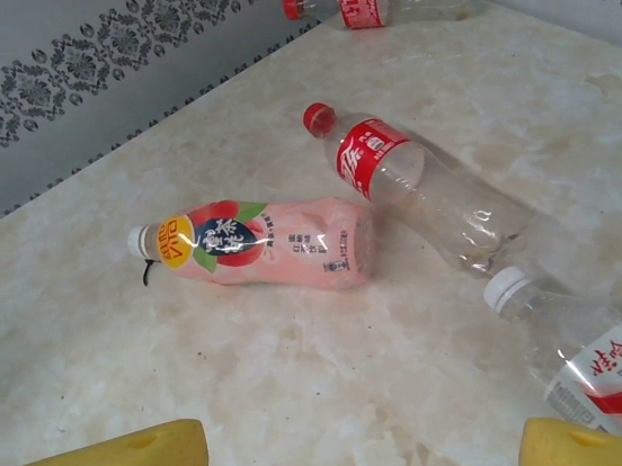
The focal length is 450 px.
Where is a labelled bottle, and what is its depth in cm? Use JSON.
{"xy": [317, 243], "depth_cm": 31.5}
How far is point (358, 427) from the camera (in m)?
0.30
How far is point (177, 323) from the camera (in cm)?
37.3
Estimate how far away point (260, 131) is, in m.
0.50
